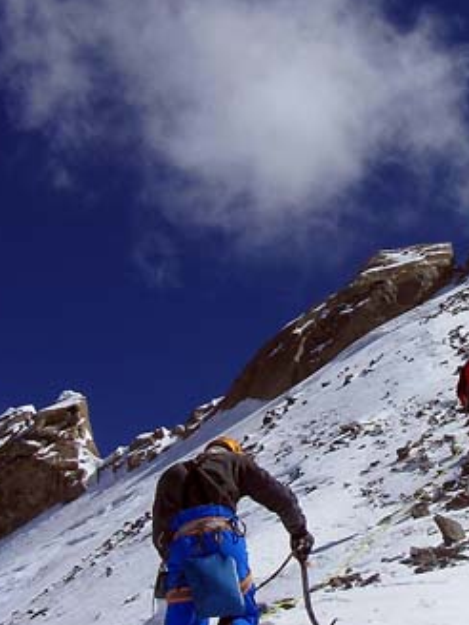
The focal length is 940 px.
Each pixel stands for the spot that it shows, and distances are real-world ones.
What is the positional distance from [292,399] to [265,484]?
21.2 m

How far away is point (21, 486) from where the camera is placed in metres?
58.5

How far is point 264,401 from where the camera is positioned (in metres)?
41.4

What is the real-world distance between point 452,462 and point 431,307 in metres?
16.3

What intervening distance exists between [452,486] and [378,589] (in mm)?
3814

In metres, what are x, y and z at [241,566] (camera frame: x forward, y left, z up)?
(6.23, -0.06, -1.64)

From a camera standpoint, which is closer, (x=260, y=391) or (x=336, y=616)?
(x=336, y=616)

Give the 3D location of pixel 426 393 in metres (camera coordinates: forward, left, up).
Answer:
(19.06, -3.91, -1.65)

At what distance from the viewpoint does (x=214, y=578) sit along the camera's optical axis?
19.7ft

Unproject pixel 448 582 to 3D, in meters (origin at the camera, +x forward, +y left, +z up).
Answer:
(7.80, -1.78, -2.23)

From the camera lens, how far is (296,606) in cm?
827

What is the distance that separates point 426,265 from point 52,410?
104 feet

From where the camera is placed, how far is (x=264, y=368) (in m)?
43.8

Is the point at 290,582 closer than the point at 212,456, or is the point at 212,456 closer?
the point at 212,456

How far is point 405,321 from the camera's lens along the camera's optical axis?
2964 cm

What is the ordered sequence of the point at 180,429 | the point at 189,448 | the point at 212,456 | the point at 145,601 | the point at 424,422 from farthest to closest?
the point at 180,429, the point at 189,448, the point at 424,422, the point at 145,601, the point at 212,456

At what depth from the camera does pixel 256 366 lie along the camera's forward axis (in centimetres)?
4466

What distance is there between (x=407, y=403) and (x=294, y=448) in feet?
9.37

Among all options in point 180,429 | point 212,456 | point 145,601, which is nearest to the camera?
point 212,456

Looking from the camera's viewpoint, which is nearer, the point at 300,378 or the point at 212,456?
the point at 212,456

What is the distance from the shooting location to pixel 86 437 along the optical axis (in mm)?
62659

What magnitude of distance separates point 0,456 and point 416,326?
4258 cm

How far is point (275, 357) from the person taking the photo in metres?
43.2
